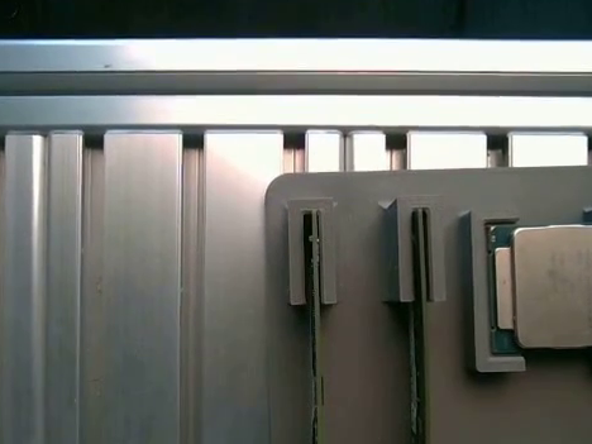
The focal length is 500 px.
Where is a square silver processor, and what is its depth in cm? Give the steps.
Location: (568, 292)
Edge pixels: (565, 225), (570, 346)
Span in the image = sqrt((570 - 565)^2 + (346 - 225)^2) = 121 px
Physical span ≈ 4.2 cm
Depth = focal length * physical span / span in the image = 500 * 4.2 / 121 = 17.4 cm
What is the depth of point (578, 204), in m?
0.187
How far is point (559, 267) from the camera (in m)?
0.171
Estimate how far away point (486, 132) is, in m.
0.196
